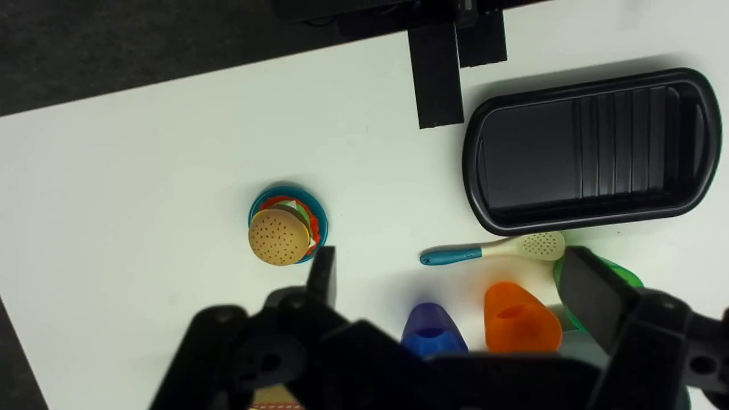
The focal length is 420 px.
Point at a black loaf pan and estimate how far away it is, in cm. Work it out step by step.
Location: (529, 154)
Edge pixels: (583, 83), (602, 224)
Span in the image = √((602 - 583)² + (224 - 83)²) = 142 px
Physical span ≈ 15.3 cm
Distance from the camera = focal length · physical span / span in the image = 420 · 15.3 / 142 = 45.3 cm
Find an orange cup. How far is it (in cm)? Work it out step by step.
Location: (519, 327)
Edge pixels: (483, 317), (555, 316)
Span in the image = √((555 - 483)² + (317 - 316)²) = 72 px
Physical span ≈ 7.5 cm
Distance from the camera = focal length · physical span / span in the image = 420 · 7.5 / 72 = 43.8 cm
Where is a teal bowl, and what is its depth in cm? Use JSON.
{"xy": [320, 213], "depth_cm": 50.1}
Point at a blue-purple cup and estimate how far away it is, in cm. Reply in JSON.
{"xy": [431, 331], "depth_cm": 46.1}
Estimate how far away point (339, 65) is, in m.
0.47
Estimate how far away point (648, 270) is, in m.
0.50
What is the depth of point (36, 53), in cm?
127.0
